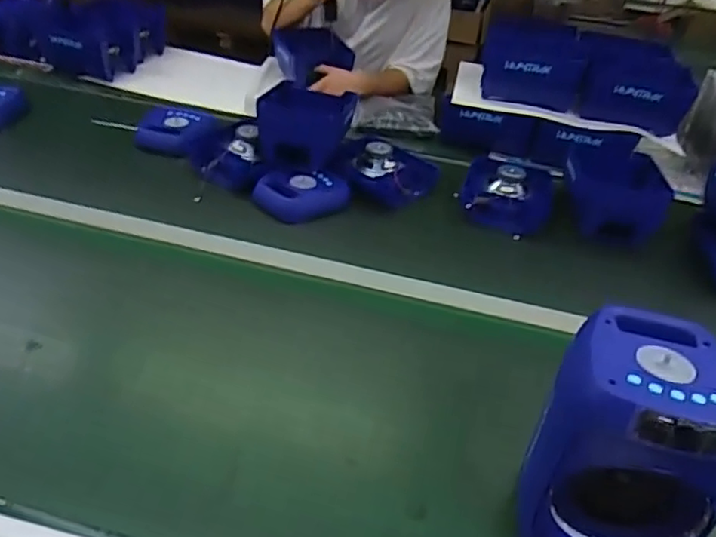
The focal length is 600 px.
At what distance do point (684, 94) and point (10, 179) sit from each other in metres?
1.642

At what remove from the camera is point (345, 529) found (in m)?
0.912

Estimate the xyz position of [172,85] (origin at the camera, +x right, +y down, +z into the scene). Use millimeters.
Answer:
(-549, -541, 1765)

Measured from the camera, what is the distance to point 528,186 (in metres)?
1.272

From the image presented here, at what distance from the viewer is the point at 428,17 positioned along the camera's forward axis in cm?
168.9

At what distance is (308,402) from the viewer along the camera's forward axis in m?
0.935

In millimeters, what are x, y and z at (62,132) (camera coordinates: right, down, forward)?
(-713, -328, 1439)

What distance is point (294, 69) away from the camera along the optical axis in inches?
64.86

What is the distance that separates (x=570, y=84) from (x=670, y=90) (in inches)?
8.60

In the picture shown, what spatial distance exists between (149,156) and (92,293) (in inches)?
22.61

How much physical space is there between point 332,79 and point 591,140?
70.2cm

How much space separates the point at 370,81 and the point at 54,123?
84.1 centimetres

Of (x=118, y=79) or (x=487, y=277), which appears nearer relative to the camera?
(x=487, y=277)

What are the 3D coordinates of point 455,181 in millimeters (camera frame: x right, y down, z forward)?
(212, -190, 1300)

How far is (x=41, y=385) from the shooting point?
0.883 metres

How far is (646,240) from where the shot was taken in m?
1.202

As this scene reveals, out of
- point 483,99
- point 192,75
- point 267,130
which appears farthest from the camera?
point 192,75

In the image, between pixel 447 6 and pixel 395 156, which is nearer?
pixel 395 156

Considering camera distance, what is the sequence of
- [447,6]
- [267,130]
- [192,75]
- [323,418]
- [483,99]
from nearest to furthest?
[323,418] < [267,130] < [483,99] < [447,6] < [192,75]

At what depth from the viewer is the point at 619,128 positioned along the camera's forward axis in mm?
1428

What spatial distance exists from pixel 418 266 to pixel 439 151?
1.274ft

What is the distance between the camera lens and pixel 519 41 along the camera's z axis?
1.479 m
